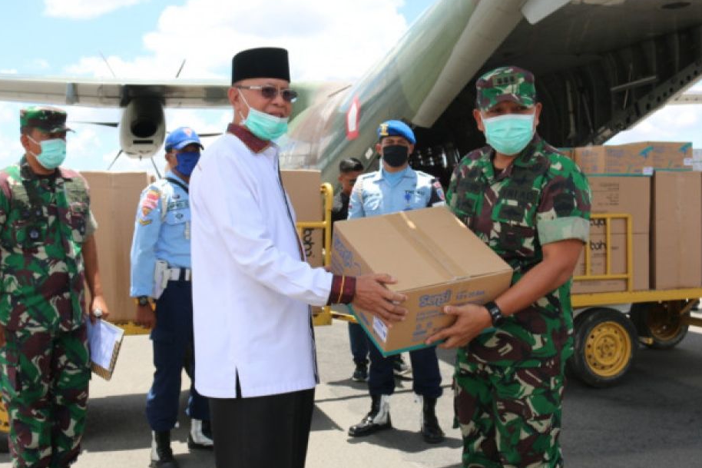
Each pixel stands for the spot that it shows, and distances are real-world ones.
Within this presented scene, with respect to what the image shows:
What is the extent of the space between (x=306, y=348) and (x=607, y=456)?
2620 mm

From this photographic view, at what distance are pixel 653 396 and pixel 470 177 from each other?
345 cm

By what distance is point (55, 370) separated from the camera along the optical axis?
334cm

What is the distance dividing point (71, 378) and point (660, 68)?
767cm

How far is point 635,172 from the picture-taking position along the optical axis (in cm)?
531

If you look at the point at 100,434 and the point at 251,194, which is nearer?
the point at 251,194

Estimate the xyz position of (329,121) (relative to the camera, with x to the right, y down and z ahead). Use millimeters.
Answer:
(-322, -1652, 9604)

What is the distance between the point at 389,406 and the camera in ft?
16.0

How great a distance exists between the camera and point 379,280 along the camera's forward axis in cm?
220

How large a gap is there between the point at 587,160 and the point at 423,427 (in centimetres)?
254

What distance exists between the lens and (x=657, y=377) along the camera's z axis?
574 centimetres

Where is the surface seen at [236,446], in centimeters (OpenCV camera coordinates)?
(-37, 68, 210)

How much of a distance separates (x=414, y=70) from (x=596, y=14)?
2.08 metres

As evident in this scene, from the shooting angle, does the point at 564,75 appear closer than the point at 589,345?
No

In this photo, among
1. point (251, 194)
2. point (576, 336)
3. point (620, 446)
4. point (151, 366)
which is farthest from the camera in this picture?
point (151, 366)

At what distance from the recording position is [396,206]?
178 inches

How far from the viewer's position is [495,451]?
8.59ft

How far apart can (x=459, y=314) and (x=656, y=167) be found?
3.82 metres

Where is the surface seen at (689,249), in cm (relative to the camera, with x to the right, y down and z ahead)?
(281, 13, 548)

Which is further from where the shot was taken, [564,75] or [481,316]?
[564,75]

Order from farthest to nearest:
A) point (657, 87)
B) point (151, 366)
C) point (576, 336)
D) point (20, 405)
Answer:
point (657, 87) > point (151, 366) > point (576, 336) > point (20, 405)

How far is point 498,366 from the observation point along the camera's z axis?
2513 mm

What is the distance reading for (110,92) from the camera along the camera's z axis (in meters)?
14.9
